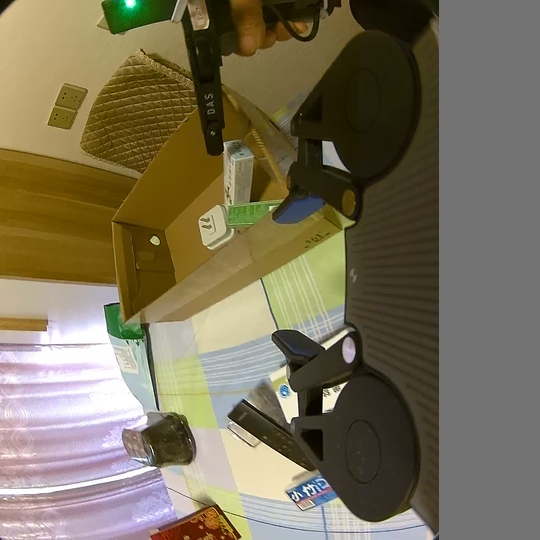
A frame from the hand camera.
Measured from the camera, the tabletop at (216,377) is 40.7 cm away.
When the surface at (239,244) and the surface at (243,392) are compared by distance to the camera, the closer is the surface at (239,244).
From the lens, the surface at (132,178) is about 96.4 cm away.
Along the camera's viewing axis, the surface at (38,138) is 62.3 cm out.
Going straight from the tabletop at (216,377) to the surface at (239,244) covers 26.9 cm.
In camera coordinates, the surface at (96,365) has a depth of 126.9 cm.
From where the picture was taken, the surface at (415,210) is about 3.8 cm away.
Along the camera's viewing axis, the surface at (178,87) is 58.2 cm out.
